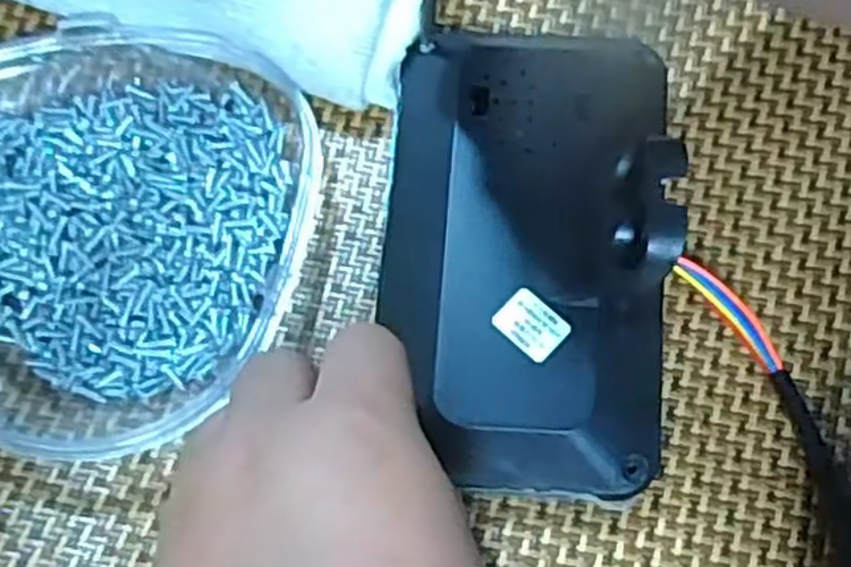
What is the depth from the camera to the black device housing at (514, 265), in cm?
26.8
